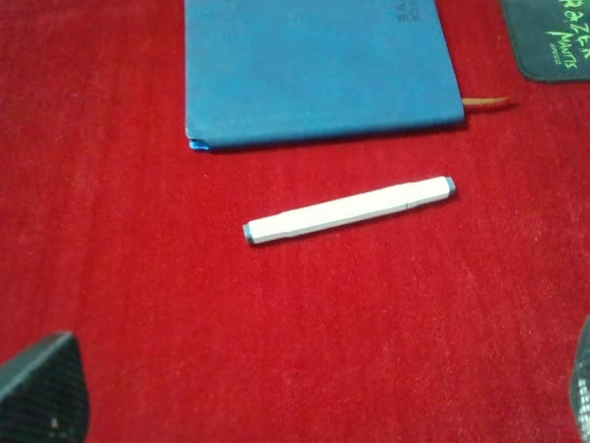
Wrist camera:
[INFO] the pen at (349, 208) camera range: 41.7 centimeters
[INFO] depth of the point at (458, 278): 39.7 centimeters
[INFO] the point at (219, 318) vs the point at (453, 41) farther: the point at (453, 41)
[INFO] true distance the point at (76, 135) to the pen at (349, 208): 22.4 centimeters
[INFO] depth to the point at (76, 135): 47.3 centimeters
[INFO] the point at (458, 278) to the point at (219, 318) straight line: 15.9 centimeters
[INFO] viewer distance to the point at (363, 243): 41.4 centimeters
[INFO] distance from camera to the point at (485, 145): 44.8 centimeters
